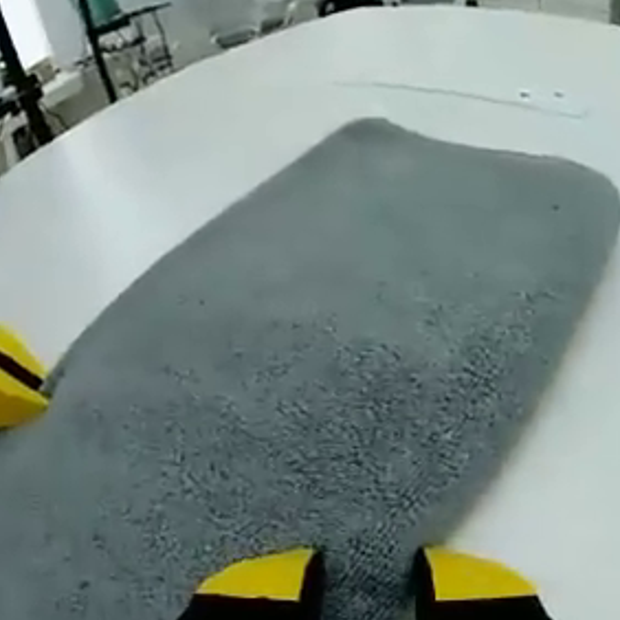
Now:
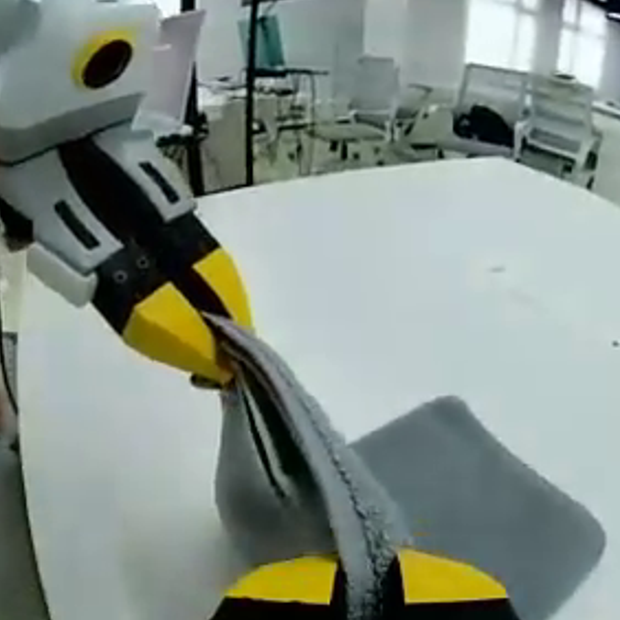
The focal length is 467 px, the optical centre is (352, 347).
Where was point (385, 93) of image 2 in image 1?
[243, 9]
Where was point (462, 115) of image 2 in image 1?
[325, 0]
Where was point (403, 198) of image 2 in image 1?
[249, 63]
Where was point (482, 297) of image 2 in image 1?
[342, 102]
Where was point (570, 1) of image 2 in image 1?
out of view
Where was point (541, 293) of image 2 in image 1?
[418, 80]
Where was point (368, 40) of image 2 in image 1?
out of view
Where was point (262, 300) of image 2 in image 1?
[85, 200]
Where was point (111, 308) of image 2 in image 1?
moved
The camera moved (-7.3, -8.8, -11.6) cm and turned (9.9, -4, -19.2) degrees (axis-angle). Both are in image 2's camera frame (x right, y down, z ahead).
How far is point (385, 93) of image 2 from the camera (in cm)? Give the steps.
In image 1: (243, 9)
Lens distortion: too large to triangulate
Estimated depth ~ 322.3 cm
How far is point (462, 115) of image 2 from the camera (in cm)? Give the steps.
In image 1: (325, 0)
Lens distortion: too large to triangulate
Estimated depth ~ 253.3 cm
